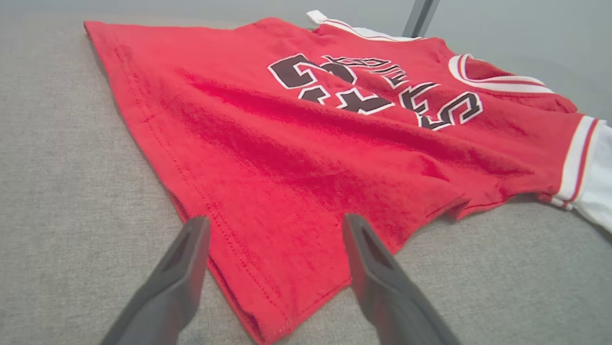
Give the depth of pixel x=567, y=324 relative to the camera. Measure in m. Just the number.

0.194

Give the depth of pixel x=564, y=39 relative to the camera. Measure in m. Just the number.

1.058

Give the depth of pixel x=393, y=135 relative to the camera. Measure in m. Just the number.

0.250

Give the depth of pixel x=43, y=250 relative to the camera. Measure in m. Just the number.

0.141

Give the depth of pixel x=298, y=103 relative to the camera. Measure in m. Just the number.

0.247

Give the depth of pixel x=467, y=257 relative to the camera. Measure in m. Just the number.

0.201

